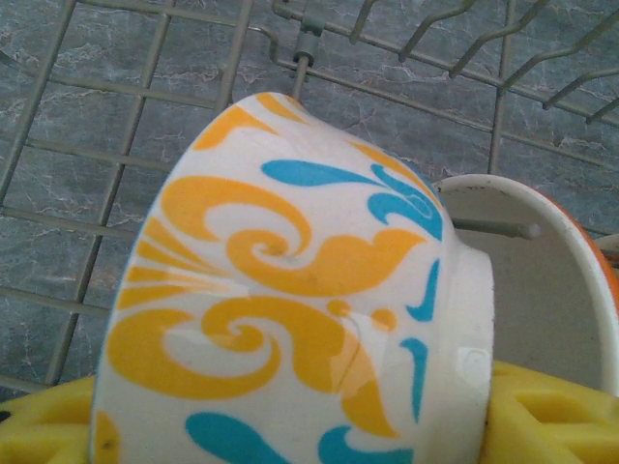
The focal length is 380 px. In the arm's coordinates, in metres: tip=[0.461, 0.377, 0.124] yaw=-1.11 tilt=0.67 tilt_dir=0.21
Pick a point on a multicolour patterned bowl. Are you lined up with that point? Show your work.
Multicolour patterned bowl: pixel (290, 290)
Spot straight below the gripper: (314, 370)
Error right in the picture ≈ -0.011 m
Error up in the picture ≈ 0.019 m
Picture right, in the arm's axes = (cos(yaw), sin(yaw)) = (cos(-1.11), sin(-1.11)) = (0.445, -0.896)
Picture up, in the arm's axes = (-sin(yaw), cos(yaw)) = (0.896, 0.445)
Move = error right × picture right + error up × picture up = -0.011 × (0.445, -0.896) + 0.019 × (0.896, 0.445) = (0.012, 0.018) m
Target = tip + move = (0.461, 0.377) + (0.012, 0.018) = (0.473, 0.395) m
Distance to move = √(0.012² + 0.018²) = 0.022 m
Lined up (within 0.02 m)? 0.022 ≥ 0.02, so no
